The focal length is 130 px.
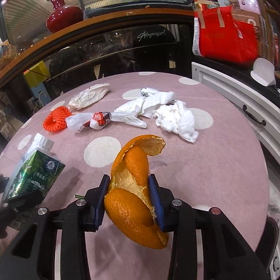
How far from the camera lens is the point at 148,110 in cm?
25.1

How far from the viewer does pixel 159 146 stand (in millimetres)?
149

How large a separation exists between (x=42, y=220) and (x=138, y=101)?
25.2 centimetres

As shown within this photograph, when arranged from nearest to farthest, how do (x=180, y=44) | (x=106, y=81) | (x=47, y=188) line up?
1. (x=47, y=188)
2. (x=106, y=81)
3. (x=180, y=44)

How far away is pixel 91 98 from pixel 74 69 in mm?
950

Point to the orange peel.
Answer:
(136, 194)

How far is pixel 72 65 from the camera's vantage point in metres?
1.004

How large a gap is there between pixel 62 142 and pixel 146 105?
7.72 inches

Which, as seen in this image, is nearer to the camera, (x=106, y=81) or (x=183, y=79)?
(x=183, y=79)

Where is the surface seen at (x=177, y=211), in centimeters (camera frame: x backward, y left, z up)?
(-7.2, -2.4, -4.4)

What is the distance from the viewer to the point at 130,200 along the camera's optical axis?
8.1cm

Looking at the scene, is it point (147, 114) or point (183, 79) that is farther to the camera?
point (183, 79)

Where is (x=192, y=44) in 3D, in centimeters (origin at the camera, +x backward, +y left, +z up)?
(-82.8, -45.3, 80.2)

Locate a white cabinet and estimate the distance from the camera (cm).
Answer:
(237,94), 37.1 cm

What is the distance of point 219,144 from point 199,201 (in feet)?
0.331

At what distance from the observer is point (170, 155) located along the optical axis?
0.188 meters

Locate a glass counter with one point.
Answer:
[86, 64]

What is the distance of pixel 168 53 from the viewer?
1033 mm

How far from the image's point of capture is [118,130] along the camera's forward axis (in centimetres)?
25.1

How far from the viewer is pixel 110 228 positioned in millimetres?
126
